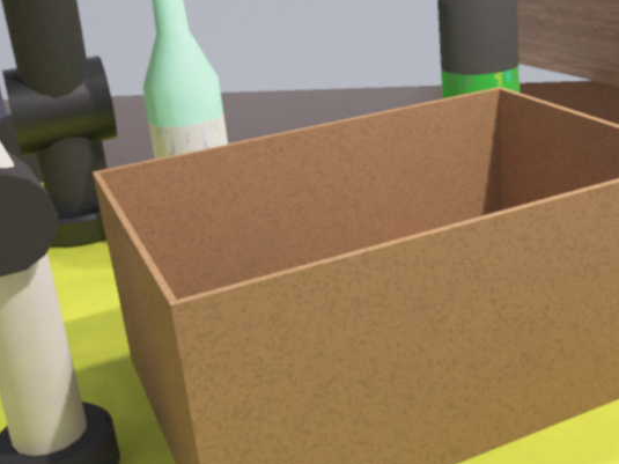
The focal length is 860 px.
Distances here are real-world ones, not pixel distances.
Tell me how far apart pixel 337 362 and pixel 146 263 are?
0.126 metres

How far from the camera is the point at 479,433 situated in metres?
0.571

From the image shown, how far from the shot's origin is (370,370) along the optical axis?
20.44 inches

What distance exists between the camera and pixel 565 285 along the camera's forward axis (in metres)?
0.558

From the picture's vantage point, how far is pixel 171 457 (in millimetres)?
617

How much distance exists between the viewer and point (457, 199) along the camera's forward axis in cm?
81.6

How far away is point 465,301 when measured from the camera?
53.0 centimetres

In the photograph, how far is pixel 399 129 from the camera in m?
0.766

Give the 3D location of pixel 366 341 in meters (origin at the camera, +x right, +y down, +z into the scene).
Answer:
(0.034, 0.065, 0.511)

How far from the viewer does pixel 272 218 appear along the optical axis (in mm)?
748

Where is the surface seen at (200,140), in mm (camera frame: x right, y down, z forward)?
(-109, -92, 866)

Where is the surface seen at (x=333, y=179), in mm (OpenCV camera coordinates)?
(22, -46, 758)

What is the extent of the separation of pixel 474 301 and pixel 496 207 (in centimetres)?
32.3

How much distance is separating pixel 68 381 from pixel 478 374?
10.52 inches

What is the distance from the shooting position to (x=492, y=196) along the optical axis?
2.724 feet
